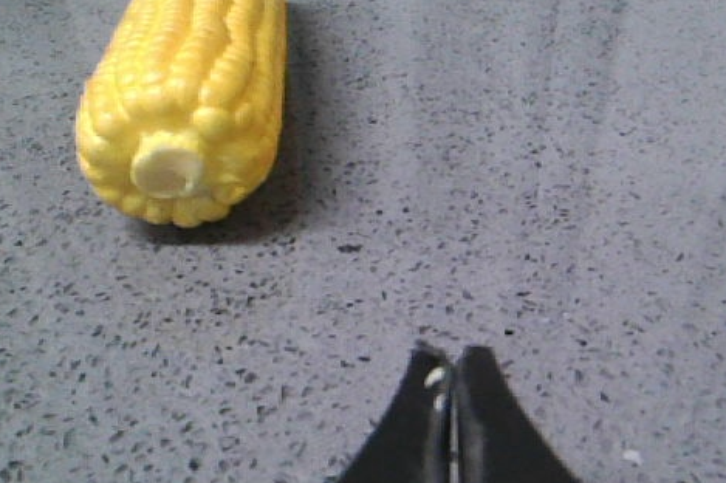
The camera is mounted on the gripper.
Input: From the fingertips, how far forward (along the gripper axis) is the corn @ (183, 98)? Tell me briefly.
Output: 3.1 inches forward.
Input: Give the lateral move that would center the gripper on the corn @ (183, 98). Tell me briefly.
Output: 2.5 inches to the left, approximately.
